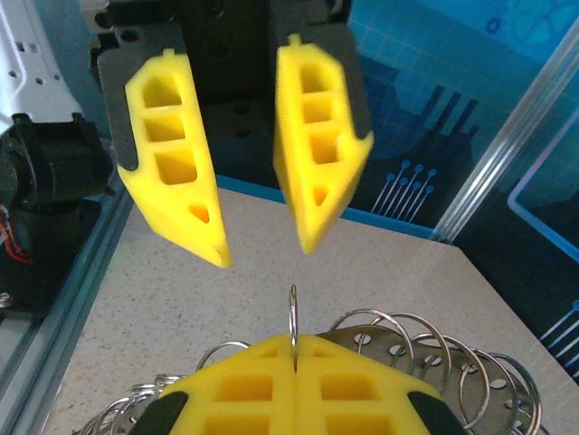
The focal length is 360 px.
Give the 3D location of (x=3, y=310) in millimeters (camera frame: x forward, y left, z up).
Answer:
(312, 256, -79)

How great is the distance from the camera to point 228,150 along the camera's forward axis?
0.69 metres

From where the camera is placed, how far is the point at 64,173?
31.4 centimetres

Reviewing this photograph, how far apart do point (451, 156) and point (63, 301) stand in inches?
29.99

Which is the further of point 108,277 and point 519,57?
point 519,57

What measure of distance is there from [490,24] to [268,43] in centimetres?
70.2

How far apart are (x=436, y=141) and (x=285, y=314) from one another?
0.53 m

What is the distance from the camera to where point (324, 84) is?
0.389 ft

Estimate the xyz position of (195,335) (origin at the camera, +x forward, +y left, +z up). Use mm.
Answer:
(374, 100, -121)

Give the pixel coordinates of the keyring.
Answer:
(292, 313)

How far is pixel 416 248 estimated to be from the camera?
0.75 m

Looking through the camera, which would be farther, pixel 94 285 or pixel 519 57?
pixel 519 57

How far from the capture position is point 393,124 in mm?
722

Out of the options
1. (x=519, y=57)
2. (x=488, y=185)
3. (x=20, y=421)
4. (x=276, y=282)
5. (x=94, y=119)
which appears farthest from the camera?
(x=488, y=185)

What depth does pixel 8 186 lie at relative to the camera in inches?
12.12

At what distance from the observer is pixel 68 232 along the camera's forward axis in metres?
0.37

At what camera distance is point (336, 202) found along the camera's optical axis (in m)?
0.11

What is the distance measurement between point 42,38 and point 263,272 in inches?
13.91
